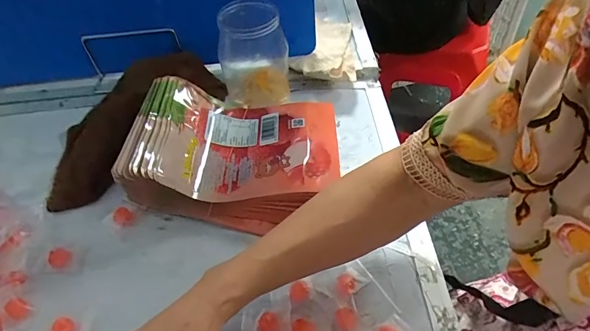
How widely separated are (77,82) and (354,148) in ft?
1.57

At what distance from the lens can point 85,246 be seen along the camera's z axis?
0.45m

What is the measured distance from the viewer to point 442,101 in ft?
5.04

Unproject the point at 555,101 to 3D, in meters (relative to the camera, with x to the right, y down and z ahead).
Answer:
(0.151, -0.037, 0.225)

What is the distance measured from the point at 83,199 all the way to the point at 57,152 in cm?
10.1

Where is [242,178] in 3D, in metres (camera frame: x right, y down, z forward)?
(-0.063, 0.016, 0.465)

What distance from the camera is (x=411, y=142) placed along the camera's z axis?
0.34 m

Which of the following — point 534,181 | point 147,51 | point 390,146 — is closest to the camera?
point 534,181

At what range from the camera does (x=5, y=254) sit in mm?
448

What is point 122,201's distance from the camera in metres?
0.48

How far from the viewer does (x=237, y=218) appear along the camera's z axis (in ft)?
1.49

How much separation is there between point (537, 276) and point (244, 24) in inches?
19.00

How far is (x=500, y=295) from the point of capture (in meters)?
0.41

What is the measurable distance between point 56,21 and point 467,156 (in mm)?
586

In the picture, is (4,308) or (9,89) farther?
(9,89)

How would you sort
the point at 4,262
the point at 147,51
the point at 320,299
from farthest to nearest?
1. the point at 147,51
2. the point at 4,262
3. the point at 320,299

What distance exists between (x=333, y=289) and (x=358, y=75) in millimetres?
365

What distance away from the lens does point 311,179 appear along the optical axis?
44.4cm

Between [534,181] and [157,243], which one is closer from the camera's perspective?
[534,181]

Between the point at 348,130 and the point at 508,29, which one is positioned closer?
the point at 348,130

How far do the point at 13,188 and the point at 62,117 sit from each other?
0.461ft

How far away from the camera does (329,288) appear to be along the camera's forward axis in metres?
0.39

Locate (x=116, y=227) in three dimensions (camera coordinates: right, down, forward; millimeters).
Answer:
(-211, 74, 460)
